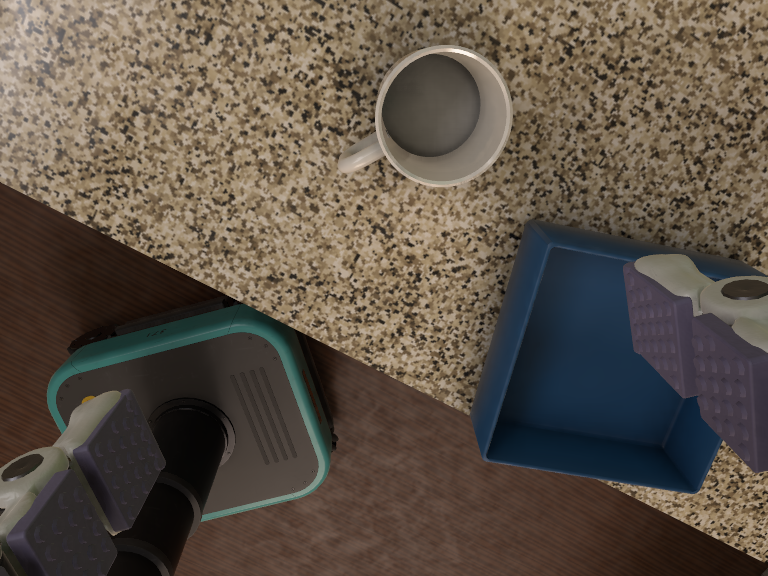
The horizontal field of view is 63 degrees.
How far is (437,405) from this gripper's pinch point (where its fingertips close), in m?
1.55

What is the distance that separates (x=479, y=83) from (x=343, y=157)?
0.12 metres

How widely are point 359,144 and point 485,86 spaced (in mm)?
102

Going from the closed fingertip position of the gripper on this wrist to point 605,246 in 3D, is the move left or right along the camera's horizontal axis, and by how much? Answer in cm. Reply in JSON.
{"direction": "right", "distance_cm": 17.3}

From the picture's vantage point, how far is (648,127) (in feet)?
1.67

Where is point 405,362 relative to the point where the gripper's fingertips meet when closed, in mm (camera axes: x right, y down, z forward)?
(20, 50, 430)

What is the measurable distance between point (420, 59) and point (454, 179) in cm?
11.7

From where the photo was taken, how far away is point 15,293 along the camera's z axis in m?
1.52

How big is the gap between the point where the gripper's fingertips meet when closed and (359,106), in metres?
0.38

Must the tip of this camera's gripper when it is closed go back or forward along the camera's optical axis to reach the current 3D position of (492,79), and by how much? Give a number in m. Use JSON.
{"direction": "forward", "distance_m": 0.266}

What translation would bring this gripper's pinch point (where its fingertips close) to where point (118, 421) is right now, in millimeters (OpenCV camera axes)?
(-58, 11, -10)

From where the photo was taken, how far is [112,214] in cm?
52.2

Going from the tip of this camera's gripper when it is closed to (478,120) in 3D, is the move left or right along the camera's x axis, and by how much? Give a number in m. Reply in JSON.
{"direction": "right", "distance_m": 0.075}

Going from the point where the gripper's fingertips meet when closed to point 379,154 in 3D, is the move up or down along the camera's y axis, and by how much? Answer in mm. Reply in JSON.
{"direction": "up", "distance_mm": 110}

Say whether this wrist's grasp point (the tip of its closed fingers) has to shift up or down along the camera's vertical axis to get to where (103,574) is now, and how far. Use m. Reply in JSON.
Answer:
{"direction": "down", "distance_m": 0.036}

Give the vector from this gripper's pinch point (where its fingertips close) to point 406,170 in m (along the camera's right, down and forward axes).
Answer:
(0.015, -0.098, 0.272)

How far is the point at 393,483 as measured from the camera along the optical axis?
1.75m

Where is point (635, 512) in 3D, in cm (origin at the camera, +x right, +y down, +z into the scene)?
(72.4, 64.6, 180.4)

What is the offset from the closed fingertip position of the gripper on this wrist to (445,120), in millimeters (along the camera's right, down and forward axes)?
(49, -151, 348)

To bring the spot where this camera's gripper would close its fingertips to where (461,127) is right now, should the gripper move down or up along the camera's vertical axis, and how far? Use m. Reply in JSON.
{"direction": "up", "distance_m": 0.146}
